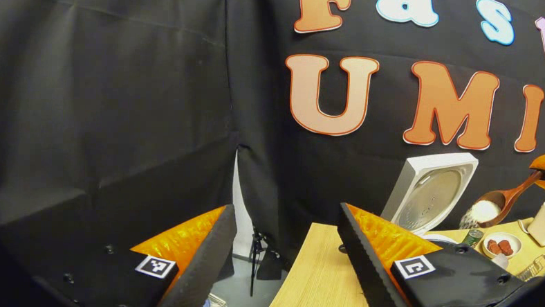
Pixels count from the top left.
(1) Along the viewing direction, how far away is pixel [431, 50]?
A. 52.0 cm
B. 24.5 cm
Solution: A
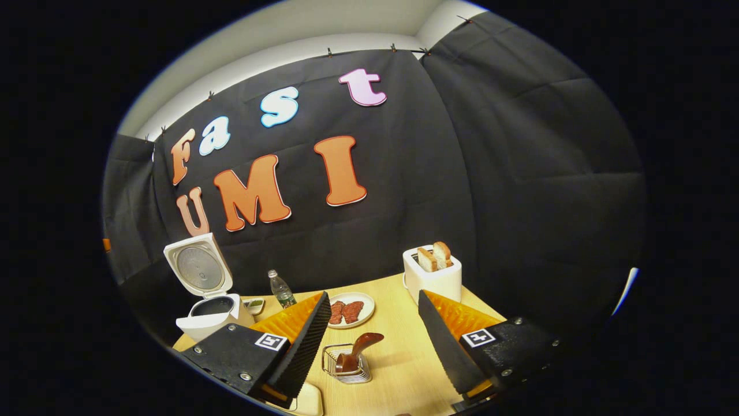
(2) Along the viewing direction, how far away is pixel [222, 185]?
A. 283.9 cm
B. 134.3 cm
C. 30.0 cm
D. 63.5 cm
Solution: D
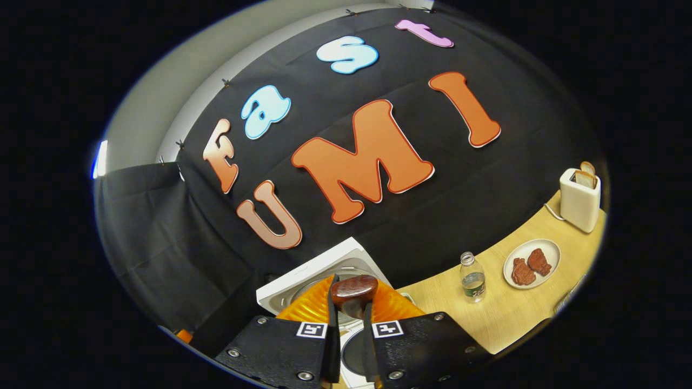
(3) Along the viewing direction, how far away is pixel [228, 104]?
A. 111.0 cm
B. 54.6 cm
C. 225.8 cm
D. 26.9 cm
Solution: B
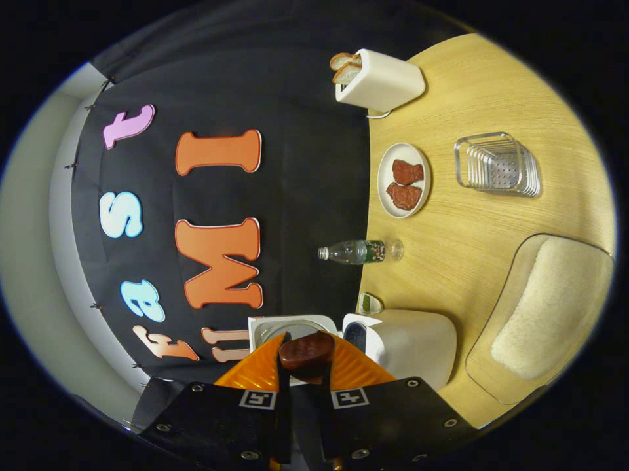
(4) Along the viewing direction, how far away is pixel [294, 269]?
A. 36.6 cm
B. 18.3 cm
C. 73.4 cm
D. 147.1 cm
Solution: C
